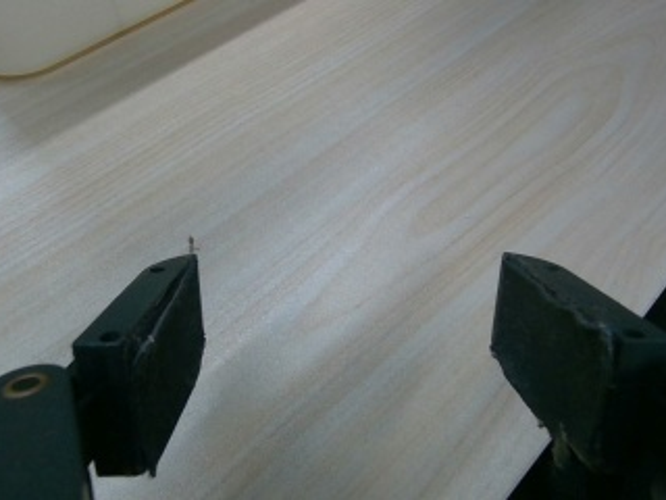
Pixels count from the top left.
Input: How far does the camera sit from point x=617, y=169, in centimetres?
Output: Estimated at 16.9cm.
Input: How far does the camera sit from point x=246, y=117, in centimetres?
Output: Estimated at 16.6cm.
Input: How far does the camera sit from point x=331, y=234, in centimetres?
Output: Estimated at 14.6cm.
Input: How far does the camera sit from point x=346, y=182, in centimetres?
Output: Estimated at 15.6cm.
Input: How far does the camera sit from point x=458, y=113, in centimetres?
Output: Estimated at 17.6cm.
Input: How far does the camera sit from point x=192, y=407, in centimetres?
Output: Estimated at 11.7cm.
